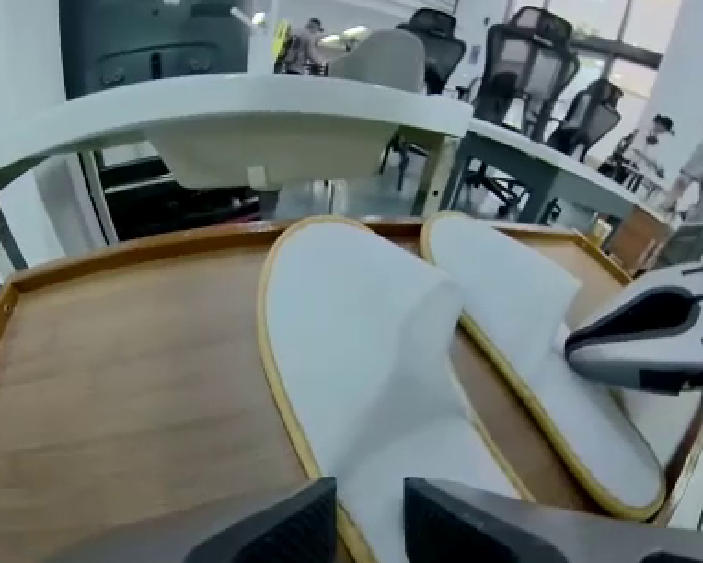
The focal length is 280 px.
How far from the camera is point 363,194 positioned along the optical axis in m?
1.541

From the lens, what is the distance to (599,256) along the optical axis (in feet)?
1.031

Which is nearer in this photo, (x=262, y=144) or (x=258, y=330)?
(x=258, y=330)

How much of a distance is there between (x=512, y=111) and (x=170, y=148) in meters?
1.655

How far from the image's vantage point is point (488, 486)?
0.098 metres

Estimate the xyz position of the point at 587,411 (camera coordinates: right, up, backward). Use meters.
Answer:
(0.150, -0.074, -0.128)

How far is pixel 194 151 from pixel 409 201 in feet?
4.380

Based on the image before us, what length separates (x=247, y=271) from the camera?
187 millimetres

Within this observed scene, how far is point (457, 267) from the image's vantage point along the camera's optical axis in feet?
0.675

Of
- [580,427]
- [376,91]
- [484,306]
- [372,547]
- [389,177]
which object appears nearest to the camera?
[372,547]

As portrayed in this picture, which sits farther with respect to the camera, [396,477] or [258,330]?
[258,330]

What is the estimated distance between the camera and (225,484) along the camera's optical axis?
90 mm

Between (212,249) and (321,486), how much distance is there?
0.177 m

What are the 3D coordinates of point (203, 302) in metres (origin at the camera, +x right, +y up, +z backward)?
(-0.091, -0.010, -0.162)

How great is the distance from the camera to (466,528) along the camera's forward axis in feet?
0.181

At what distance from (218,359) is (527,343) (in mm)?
191

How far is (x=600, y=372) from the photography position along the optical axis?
13.1 cm

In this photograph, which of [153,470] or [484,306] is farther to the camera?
[484,306]

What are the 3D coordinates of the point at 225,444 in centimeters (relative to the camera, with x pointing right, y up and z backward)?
(-5.7, -6.9, -10.3)

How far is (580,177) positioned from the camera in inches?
24.81

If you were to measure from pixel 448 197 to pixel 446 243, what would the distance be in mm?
841

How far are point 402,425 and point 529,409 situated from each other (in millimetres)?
83

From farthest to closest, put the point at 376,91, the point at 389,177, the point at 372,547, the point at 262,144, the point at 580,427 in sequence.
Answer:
the point at 389,177 > the point at 262,144 > the point at 376,91 > the point at 580,427 > the point at 372,547
